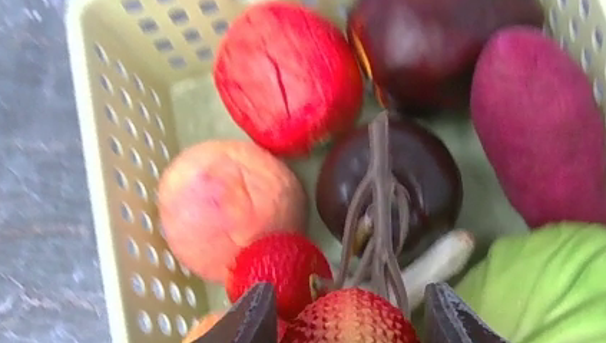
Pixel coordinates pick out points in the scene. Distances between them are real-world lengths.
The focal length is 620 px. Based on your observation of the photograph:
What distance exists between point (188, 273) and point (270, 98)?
91 millimetres

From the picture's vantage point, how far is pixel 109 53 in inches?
11.30

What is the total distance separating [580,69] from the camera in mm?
226

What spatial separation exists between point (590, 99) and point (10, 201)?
0.29 metres

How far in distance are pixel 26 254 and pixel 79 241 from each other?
0.098 feet

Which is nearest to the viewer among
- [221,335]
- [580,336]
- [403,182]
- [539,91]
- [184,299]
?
[221,335]

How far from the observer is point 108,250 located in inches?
9.31

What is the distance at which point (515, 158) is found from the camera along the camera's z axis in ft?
0.77

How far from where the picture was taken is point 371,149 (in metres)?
0.24

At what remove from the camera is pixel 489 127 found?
23.4 centimetres

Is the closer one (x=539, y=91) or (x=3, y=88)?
(x=539, y=91)

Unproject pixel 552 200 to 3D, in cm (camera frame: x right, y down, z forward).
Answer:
(9.9, 1.1, 23.8)

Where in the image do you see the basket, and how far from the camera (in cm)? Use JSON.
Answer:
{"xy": [113, 135], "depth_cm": 26.8}

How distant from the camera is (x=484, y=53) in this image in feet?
0.75

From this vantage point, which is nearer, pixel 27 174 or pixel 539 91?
pixel 539 91

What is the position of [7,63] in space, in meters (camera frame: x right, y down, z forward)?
(-0.167, -0.060, 0.376)

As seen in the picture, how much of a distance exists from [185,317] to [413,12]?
0.16 meters

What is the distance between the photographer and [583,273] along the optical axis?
0.641ft
